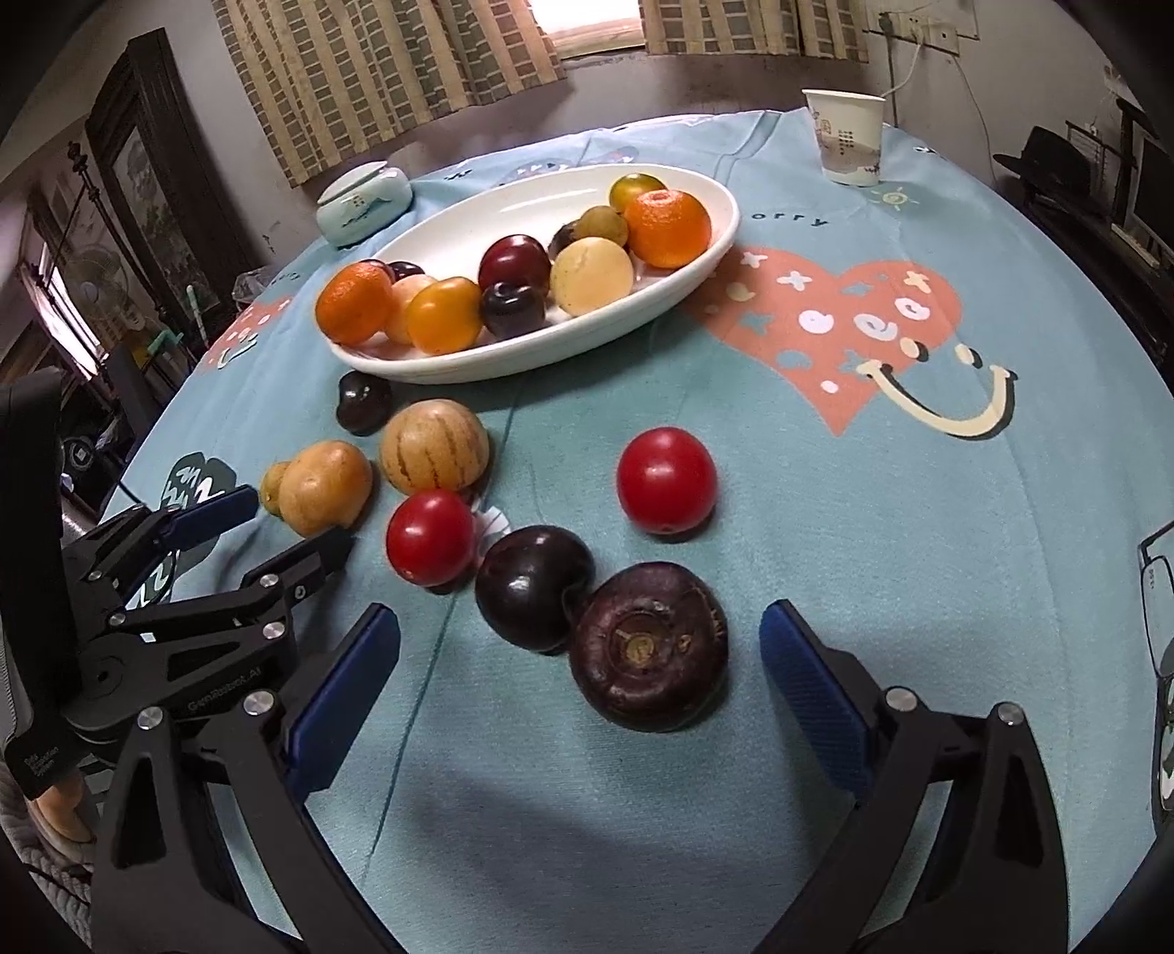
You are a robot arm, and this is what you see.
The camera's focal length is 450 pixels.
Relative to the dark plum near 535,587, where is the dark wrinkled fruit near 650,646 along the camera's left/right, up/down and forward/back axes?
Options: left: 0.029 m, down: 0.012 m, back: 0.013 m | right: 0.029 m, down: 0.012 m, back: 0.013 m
right: 0.029 m, down: 0.012 m, back: 0.013 m
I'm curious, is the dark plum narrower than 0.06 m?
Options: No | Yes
Yes
